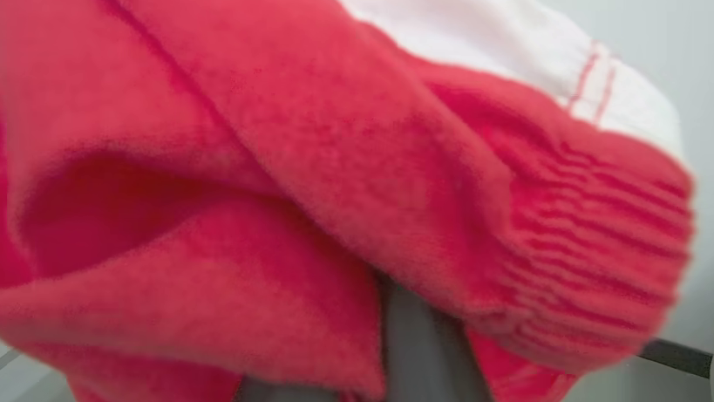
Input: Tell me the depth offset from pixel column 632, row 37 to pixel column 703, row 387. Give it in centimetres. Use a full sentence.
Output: Measured from the camera, pixel column 703, row 387 sits behind pixel column 632, row 37 by 19.3 centimetres.
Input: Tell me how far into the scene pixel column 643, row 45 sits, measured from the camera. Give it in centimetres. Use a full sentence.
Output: The picture puts pixel column 643, row 45 at a depth of 43.0 centimetres.
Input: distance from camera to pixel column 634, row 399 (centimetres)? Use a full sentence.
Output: Along the camera's viewing axis, pixel column 634, row 399 is 62.3 centimetres out.
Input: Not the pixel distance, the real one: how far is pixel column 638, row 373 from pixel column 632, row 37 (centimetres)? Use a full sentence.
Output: The Euclidean distance from pixel column 638, row 373 to pixel column 632, row 37 measures 47.9 centimetres.
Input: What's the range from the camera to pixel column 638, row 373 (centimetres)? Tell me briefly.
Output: The depth at pixel column 638, row 373 is 64.6 centimetres.
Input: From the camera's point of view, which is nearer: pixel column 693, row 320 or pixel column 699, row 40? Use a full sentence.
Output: Of pixel column 693, row 320 and pixel column 699, row 40, the one in front from the camera's view is pixel column 699, row 40.
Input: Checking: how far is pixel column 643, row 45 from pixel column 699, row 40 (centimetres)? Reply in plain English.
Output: Straight-line distance, pixel column 643, row 45 to pixel column 699, row 40: 4.6 centimetres.
